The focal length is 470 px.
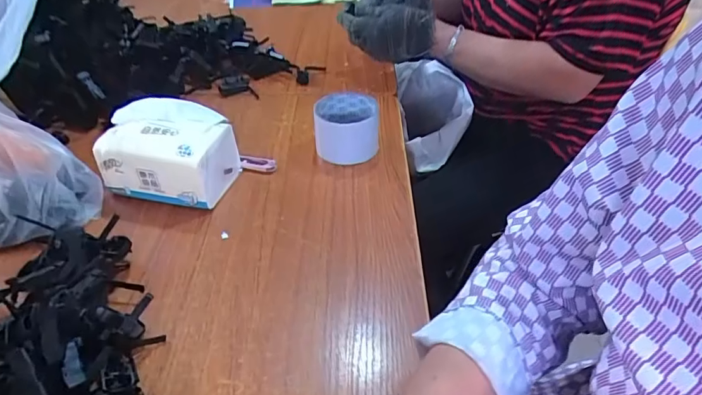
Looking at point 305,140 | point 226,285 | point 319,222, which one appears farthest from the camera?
point 305,140

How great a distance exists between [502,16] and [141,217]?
1.869ft

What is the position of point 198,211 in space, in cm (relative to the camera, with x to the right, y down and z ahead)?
(-17.3, 1.5, 53.1)

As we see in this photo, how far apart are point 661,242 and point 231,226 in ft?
1.294

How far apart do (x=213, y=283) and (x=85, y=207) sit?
0.189m

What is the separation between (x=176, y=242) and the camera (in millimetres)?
495

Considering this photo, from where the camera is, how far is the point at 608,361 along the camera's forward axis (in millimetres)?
298

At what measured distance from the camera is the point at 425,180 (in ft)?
2.491

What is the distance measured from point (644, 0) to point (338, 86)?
454mm

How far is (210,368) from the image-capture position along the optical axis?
1.264 ft

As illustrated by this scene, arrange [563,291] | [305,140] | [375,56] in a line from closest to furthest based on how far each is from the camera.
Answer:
1. [563,291]
2. [305,140]
3. [375,56]

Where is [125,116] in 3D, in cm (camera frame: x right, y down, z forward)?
(-25.7, -9.3, 53.2)

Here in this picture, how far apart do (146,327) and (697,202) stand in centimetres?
40.9

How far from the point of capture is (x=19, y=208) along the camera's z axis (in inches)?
18.77

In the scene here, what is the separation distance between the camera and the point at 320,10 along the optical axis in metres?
1.104

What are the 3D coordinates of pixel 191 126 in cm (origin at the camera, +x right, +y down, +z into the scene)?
(-17.6, -7.8, 51.5)

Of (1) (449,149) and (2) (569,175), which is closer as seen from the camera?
(2) (569,175)

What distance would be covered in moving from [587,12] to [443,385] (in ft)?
1.834

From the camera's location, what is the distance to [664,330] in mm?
242

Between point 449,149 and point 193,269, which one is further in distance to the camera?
point 449,149

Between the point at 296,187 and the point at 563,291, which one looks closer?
the point at 563,291

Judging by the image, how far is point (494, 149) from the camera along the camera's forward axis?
0.782 metres

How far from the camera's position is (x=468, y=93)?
2.604 ft
